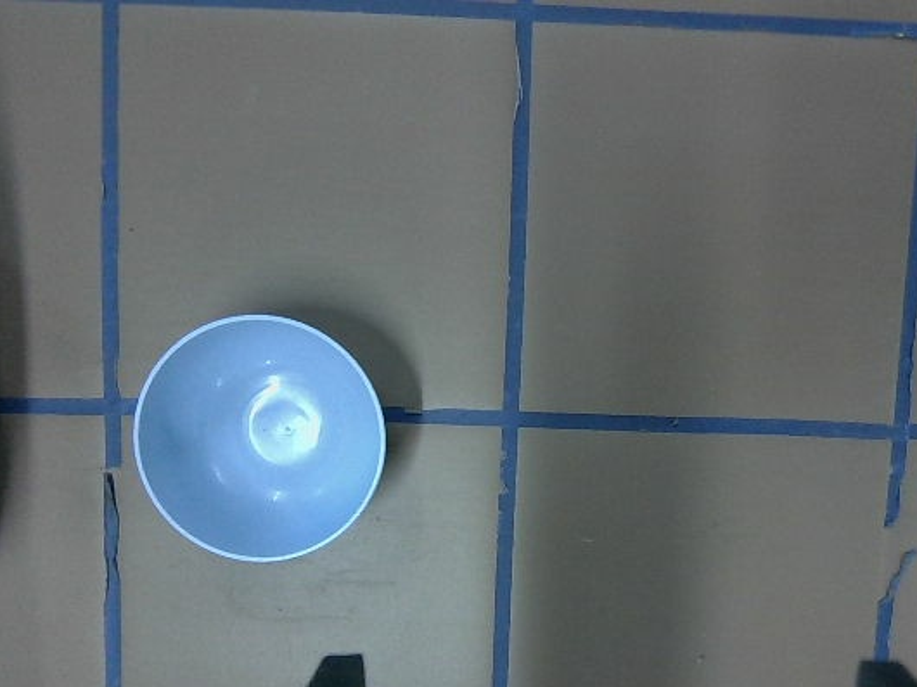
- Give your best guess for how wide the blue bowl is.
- 0.137 m
